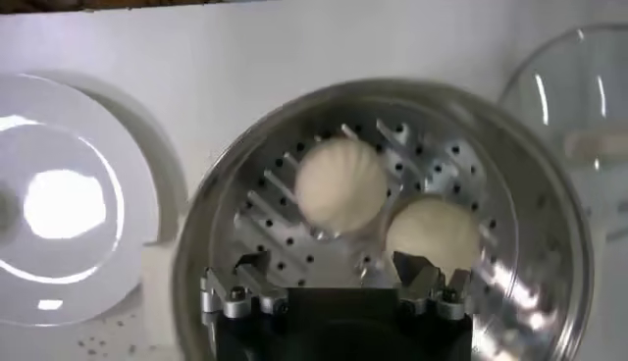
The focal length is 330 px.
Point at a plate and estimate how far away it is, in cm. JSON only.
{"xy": [79, 206], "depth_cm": 42.5}
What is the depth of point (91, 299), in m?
0.43
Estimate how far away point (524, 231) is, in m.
0.29
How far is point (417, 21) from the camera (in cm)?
42.1
